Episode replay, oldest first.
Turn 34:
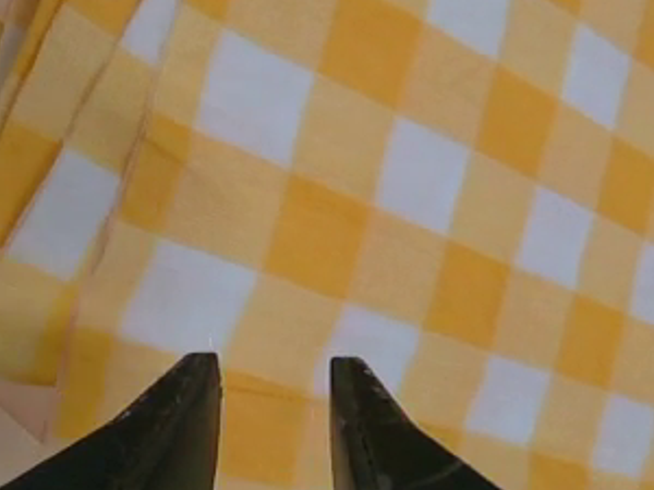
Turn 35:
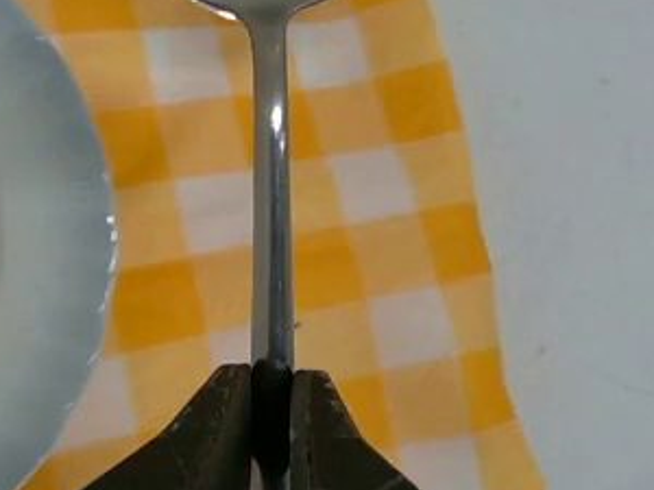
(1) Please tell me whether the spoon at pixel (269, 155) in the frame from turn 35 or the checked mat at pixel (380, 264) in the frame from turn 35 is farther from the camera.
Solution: checked mat
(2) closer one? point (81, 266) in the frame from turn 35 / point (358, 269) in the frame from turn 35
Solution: point (81, 266) in the frame from turn 35
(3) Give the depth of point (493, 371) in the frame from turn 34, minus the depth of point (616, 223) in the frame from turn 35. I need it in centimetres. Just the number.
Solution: -10.2
